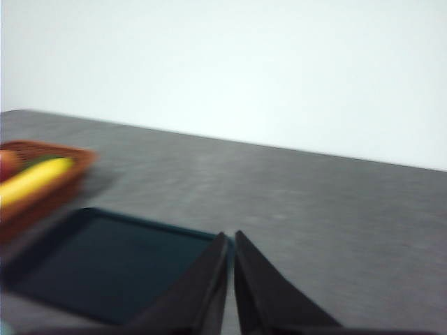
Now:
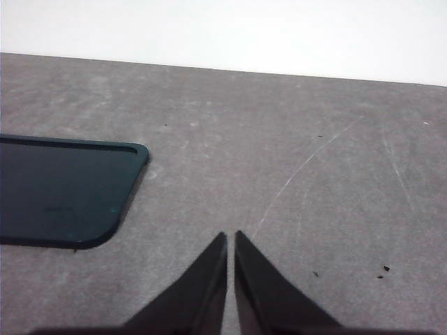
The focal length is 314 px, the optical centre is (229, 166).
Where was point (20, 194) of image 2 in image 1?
[139, 279]
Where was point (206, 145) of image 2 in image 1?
[290, 244]
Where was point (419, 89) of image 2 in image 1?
out of view
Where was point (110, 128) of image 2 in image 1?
[209, 215]
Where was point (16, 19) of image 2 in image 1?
[143, 101]
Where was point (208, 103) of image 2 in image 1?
[295, 193]
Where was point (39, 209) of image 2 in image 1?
[152, 297]
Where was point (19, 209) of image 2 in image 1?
[138, 294]
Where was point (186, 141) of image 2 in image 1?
[272, 237]
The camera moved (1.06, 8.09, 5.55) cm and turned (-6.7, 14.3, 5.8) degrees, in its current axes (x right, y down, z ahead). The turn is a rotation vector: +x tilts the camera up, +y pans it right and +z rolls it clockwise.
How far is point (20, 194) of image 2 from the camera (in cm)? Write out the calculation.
Same point in image 1: (139, 279)
Lens distortion: small
Corrected for the turn = (139, 279) rotated by (6.7, -14.3, -5.8) degrees = (63, 261)
Shift in y = 261 − 194 = 67 px
Pixels from centre = 261 − 166 = 95 px
Depth = (focal length × move down − pixels from centre × move ahead) / shift = (314 × 8.09 − 95 × 5.55) / 67 = (2540.26 − 527.25) / 67 = 2013.01 / 67 = 30.0 cm
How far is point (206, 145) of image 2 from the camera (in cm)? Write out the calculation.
Same point in image 1: (290, 244)
Lens distortion: small
Corrected for the turn = (290, 244) rotated by (6.7, -14.3, -5.8) degrees = (216, 202)
Shift in y = 202 − 145 = 57 px
Pixels from centre = 202 − 166 = 36 px
Depth = (focal length × move down − pixels from centre × move ahead) / shift = (314 × 8.09 − 36 × 5.55) / 57 = (2540.26 − 199.8) / 57 = 2340.46 / 57 = 41.1 cm
